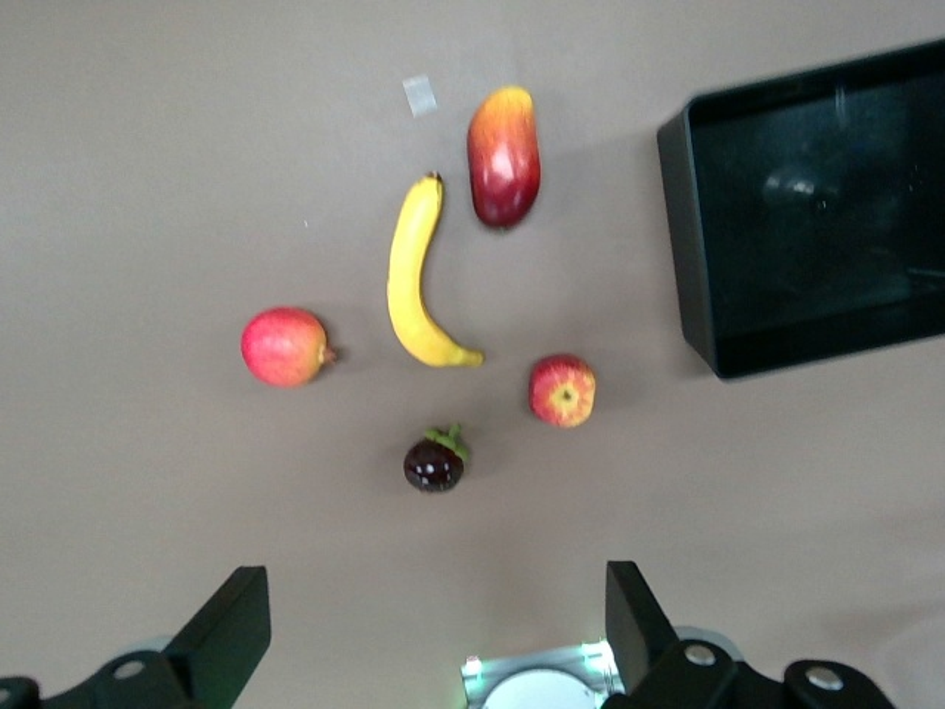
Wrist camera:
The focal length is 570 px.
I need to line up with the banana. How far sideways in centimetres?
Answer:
Left 4.4 cm.
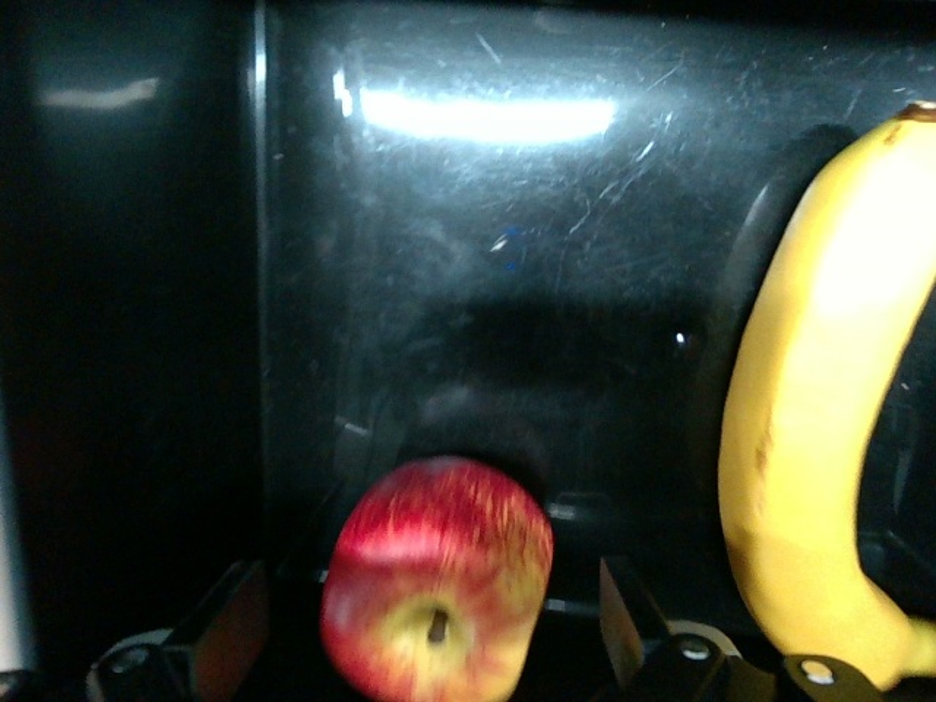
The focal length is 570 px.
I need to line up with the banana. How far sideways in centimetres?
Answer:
Right 11.2 cm.
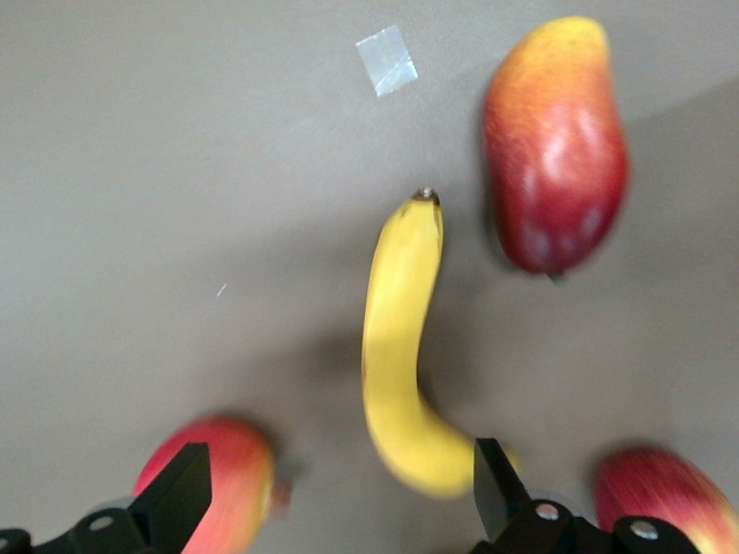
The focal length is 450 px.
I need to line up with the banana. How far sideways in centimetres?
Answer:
Right 4.2 cm.
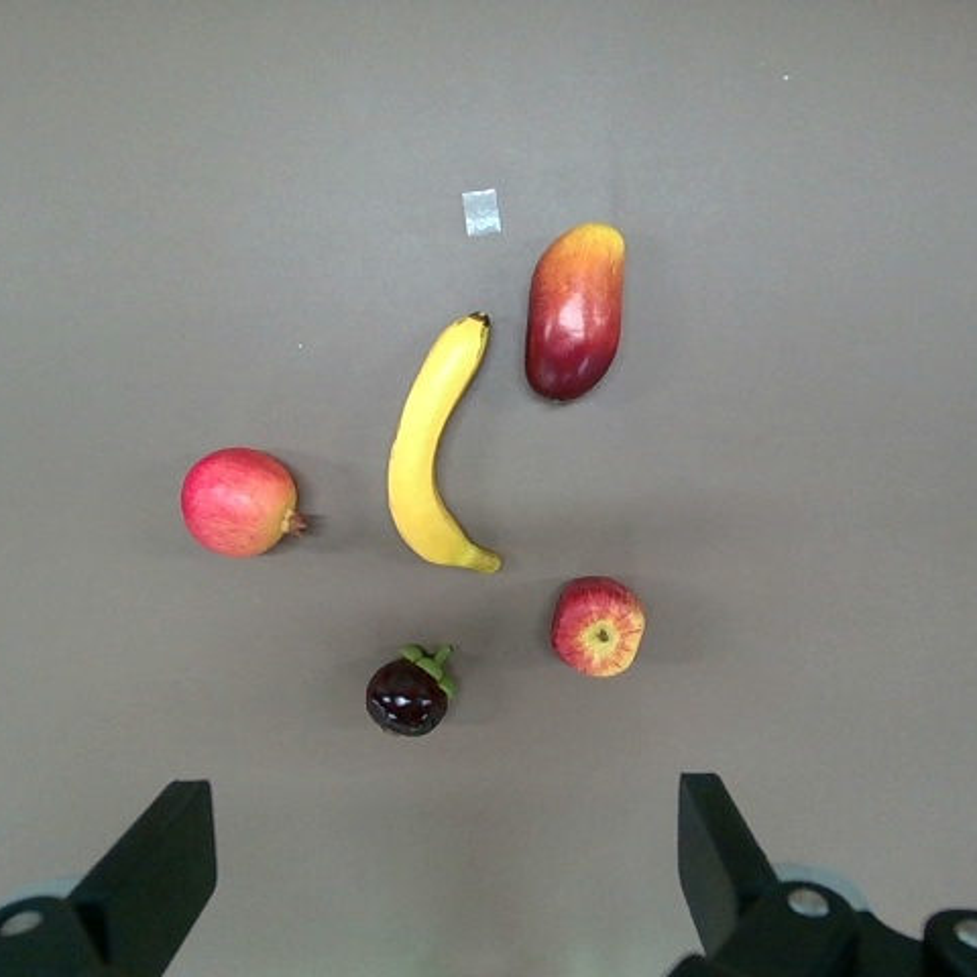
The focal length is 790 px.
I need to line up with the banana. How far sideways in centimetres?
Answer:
Left 3.8 cm.
